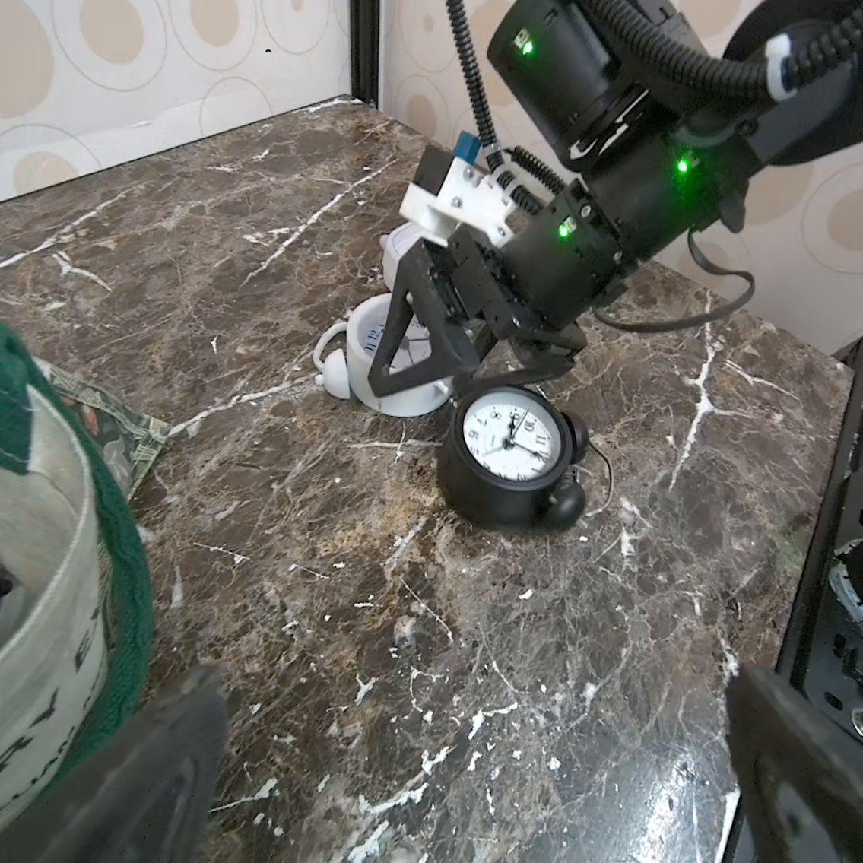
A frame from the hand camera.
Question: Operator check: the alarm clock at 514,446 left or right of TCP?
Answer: Right.

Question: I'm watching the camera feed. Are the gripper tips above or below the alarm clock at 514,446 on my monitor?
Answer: Below.

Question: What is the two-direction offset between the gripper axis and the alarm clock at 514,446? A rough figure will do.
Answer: 25mm to the right, 77mm down.

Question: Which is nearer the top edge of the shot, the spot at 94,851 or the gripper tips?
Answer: The gripper tips.

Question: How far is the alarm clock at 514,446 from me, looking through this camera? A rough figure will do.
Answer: 318mm.

